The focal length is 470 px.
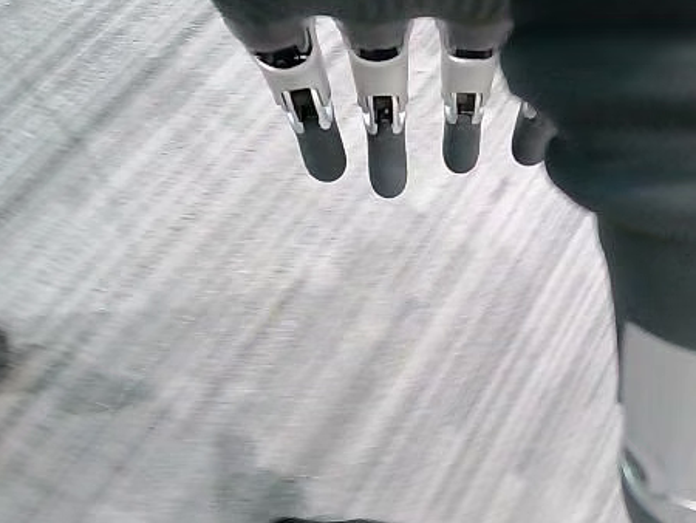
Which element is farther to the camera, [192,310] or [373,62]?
[192,310]

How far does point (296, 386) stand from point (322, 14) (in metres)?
0.496

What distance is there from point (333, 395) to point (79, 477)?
253 mm

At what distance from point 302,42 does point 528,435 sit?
0.608 meters

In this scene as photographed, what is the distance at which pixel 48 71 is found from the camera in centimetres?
52.9

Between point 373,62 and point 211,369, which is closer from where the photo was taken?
point 373,62

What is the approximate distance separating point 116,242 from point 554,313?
540 mm

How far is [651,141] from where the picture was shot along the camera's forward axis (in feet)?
0.160

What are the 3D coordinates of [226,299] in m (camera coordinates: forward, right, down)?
(0.536, -0.131, 0.041)

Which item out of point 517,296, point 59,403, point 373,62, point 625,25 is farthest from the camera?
point 517,296

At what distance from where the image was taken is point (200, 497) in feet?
1.674

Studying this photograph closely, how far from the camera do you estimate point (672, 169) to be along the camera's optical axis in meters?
0.050

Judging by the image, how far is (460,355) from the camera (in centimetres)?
58.1

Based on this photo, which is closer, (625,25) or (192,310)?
(625,25)

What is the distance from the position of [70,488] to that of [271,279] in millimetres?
272

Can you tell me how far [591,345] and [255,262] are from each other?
0.468 meters

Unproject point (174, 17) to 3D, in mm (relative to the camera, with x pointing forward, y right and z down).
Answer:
(559, -195, -278)

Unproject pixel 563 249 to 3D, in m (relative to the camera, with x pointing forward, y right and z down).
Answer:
(0.633, 0.308, -0.017)

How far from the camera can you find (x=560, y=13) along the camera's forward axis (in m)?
0.048

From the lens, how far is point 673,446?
0.280ft

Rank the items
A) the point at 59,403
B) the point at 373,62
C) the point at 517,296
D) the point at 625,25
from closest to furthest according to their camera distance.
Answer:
the point at 625,25 → the point at 373,62 → the point at 59,403 → the point at 517,296

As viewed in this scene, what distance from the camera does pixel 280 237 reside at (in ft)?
1.818

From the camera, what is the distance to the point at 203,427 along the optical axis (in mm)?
518
